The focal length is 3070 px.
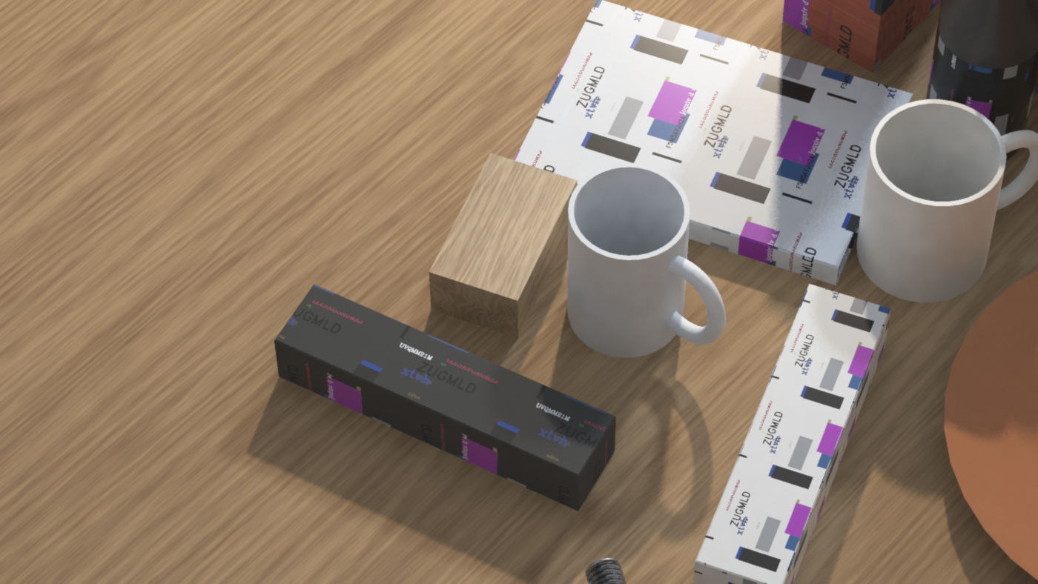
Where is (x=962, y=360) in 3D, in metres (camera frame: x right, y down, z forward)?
(0.247, 0.038, 1.711)

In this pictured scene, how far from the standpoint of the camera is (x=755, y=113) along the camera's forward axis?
1.82 metres

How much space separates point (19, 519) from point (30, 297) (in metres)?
0.15

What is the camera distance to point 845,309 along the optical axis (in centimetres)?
171.1

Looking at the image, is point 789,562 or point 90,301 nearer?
point 789,562

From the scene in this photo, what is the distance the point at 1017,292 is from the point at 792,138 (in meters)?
0.17

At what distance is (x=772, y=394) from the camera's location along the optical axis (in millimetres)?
1679

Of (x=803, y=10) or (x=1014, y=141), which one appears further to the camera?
(x=803, y=10)

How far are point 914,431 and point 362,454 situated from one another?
1.007ft

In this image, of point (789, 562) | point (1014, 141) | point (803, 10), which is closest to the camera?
point (789, 562)

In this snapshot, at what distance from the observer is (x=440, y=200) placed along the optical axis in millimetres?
1808

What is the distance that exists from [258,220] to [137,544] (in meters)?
0.23

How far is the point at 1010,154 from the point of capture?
181.8 centimetres

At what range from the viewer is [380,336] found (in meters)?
1.71

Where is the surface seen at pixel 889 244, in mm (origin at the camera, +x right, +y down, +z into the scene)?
(209, -27, 1732)

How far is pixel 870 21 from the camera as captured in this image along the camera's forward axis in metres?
1.83

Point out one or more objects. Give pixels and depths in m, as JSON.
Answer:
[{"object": "book", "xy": [719, 133], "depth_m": 1.813}]

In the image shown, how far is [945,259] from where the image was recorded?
172.9 centimetres
